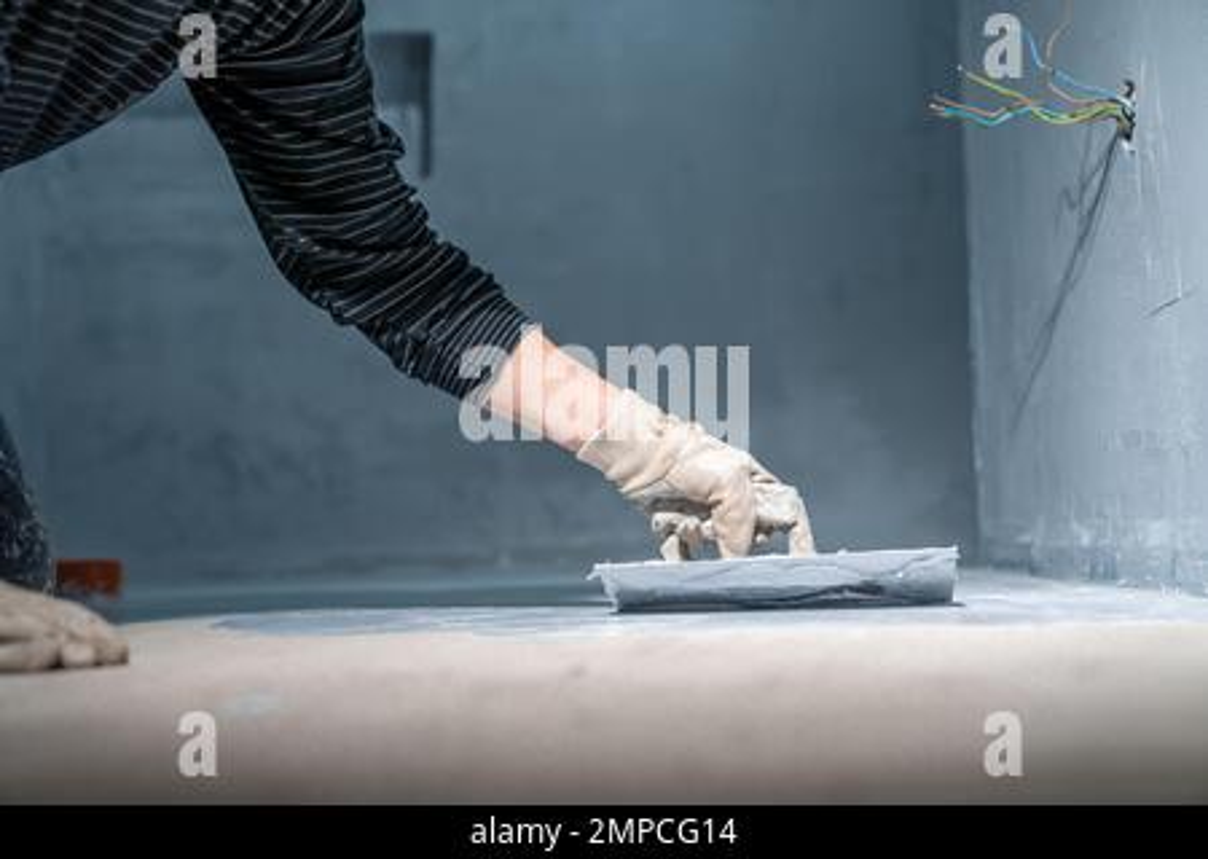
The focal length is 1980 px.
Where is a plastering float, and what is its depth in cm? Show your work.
Location: (785, 581)
Endpoints: (591, 578), (954, 575)
Span in the image = √((954 − 591)² + (578 − 575)²) = 363 px
Real span ≈ 25.7 cm
Distance = focal length × real span / span in the image = 1980 × 25.7 / 363 = 140.2 cm
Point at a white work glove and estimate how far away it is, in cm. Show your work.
Location: (693, 484)
Endpoints: (597, 433), (812, 551)
Span in the image = √((812 − 597)² + (551 − 433)²) = 245 px
Real span ≈ 18.9 cm
Distance = focal length × real span / span in the image = 1980 × 18.9 / 245 = 152.7 cm
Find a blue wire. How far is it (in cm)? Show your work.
Location: (1064, 76)
Endpoints: (1024, 33), (1115, 100)
Span in the image = √((1115 − 1024)² + (100 − 33)²) = 113 px
Real span ≈ 9.9 cm
Distance = focal length × real span / span in the image = 1980 × 9.9 / 113 = 173.5 cm
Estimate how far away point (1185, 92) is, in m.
1.60
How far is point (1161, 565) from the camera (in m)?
1.71
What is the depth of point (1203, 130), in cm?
156.4
